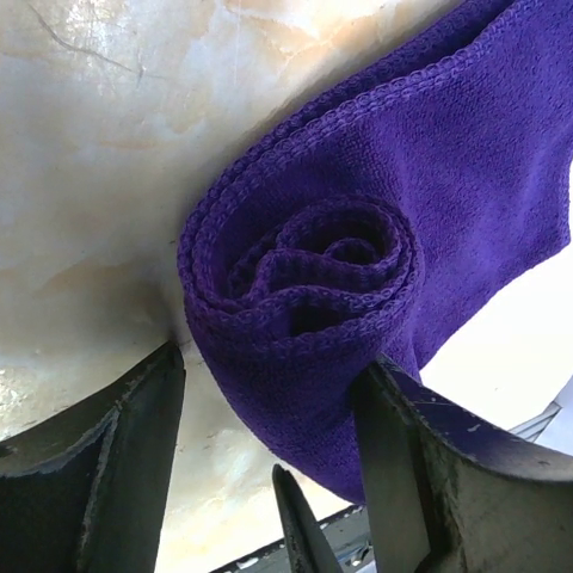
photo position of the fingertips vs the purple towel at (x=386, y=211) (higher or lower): Lower.
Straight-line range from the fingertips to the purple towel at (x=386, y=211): 5.3 centimetres.
